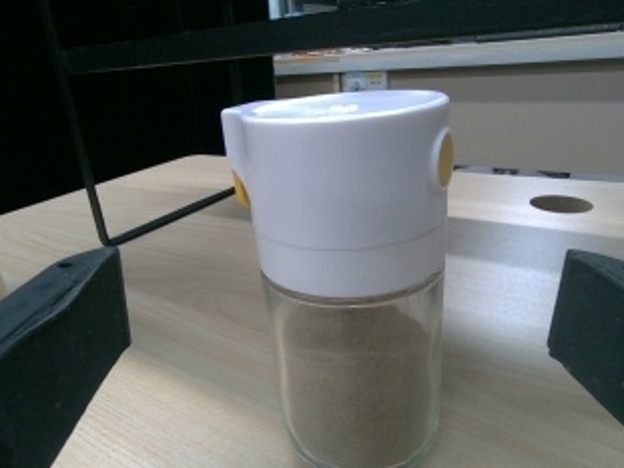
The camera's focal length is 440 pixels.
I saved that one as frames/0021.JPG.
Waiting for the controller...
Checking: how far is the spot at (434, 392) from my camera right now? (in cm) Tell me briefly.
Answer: 15.9 cm or so.
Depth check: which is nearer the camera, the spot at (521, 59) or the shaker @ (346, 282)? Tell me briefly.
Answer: The shaker @ (346, 282), by the look of it.
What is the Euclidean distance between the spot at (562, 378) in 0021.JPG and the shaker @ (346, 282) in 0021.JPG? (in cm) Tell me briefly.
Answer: Roughly 14.1 cm.
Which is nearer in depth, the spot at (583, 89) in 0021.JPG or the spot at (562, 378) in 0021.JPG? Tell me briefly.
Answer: the spot at (562, 378) in 0021.JPG
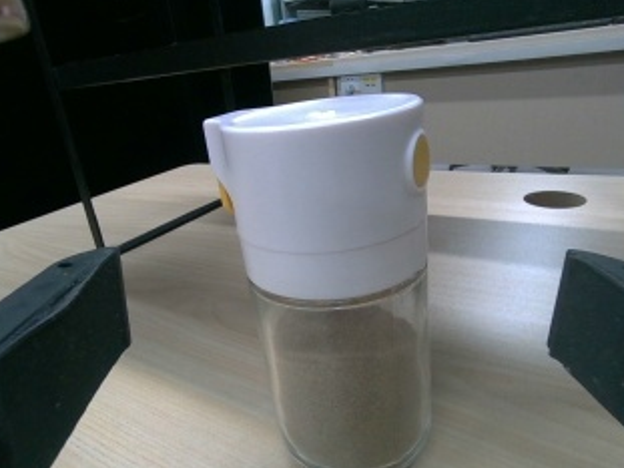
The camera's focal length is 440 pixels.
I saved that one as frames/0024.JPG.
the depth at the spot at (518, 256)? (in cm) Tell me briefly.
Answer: The depth is 31.3 cm.
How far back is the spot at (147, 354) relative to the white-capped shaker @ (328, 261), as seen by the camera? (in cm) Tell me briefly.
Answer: The spot at (147, 354) is 12.8 cm farther back.
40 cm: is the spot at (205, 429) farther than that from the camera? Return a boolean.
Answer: false
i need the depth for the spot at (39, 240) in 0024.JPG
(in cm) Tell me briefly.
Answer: 45.5 cm or so.
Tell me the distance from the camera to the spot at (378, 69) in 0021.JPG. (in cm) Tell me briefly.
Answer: 165.5 cm or so.
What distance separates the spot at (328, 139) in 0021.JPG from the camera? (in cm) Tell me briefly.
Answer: The depth is 10.6 cm.
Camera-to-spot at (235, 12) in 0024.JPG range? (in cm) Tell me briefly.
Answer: 145.7 cm from the camera.
